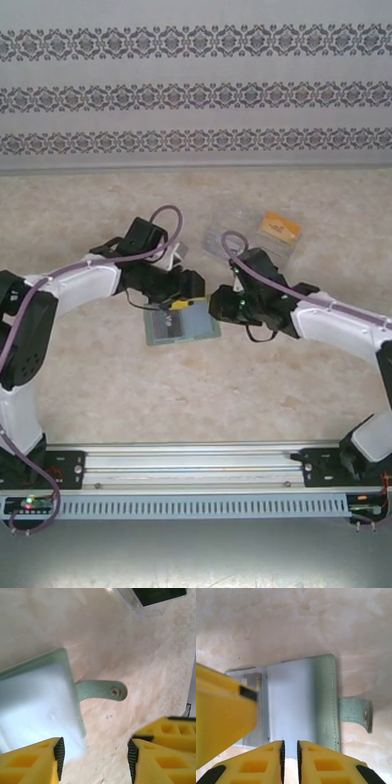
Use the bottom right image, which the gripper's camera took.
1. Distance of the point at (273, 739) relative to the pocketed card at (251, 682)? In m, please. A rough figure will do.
0.07
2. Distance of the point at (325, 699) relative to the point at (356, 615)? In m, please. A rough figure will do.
0.08
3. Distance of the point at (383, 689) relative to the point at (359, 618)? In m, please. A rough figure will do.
0.07
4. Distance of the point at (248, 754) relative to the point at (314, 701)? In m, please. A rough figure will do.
0.09
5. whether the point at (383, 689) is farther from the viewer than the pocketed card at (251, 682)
no
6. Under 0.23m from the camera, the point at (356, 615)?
yes
